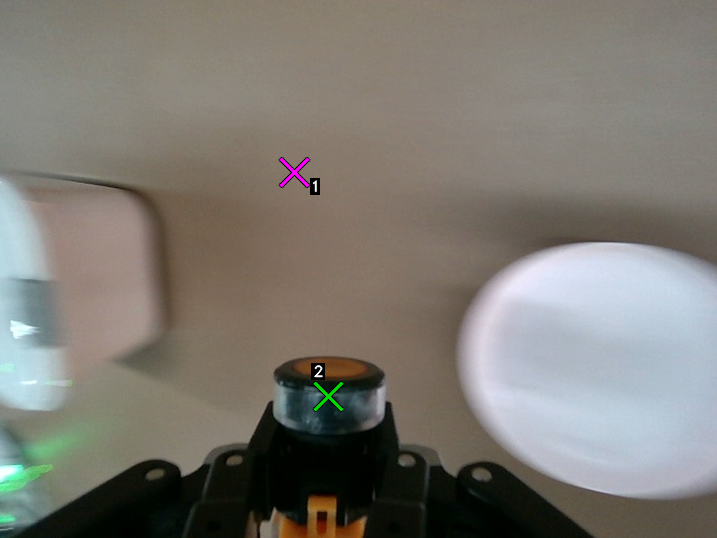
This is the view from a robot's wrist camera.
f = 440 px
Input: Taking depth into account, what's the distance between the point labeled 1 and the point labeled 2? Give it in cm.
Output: Going straight from the point labeled 1 to the point labeled 2 covers 31.0 cm.
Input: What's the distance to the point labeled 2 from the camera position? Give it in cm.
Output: The camera depth at the point labeled 2 is 12.9 cm.
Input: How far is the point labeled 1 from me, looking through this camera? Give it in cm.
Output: Along the camera's viewing axis, the point labeled 1 is 40.6 cm out.
